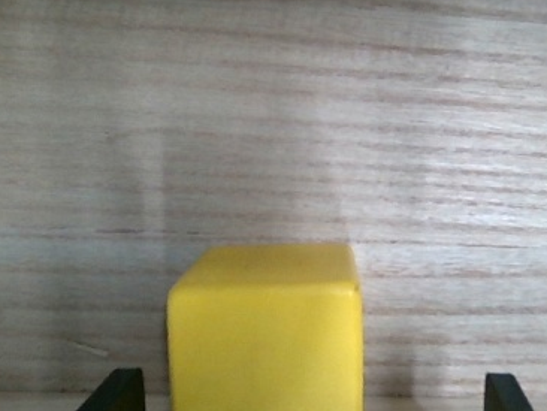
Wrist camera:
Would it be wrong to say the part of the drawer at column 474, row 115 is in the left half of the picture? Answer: yes
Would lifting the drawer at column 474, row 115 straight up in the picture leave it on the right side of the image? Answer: yes
